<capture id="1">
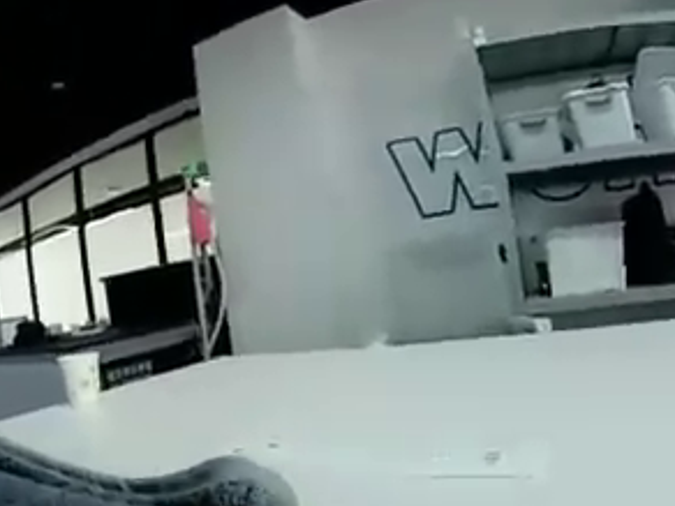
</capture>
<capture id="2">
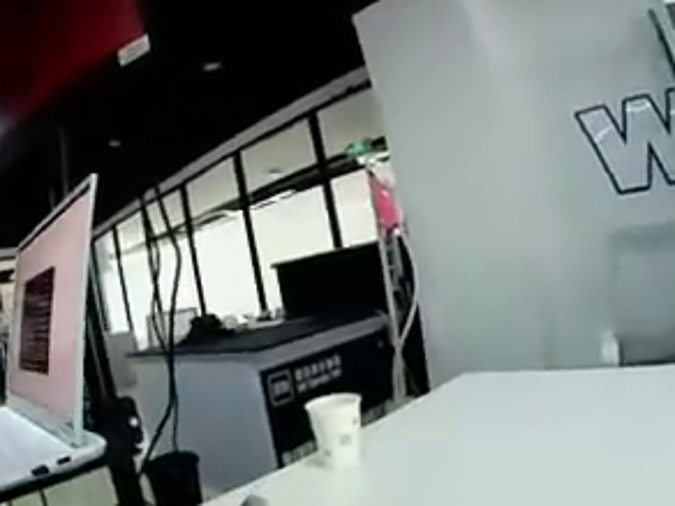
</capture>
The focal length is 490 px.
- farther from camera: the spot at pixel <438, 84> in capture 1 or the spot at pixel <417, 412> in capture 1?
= spot at pixel <438, 84> in capture 1
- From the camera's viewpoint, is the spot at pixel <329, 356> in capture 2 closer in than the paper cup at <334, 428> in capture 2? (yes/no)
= no
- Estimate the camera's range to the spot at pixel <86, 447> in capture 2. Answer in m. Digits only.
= 0.35
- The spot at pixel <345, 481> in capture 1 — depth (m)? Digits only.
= 0.33
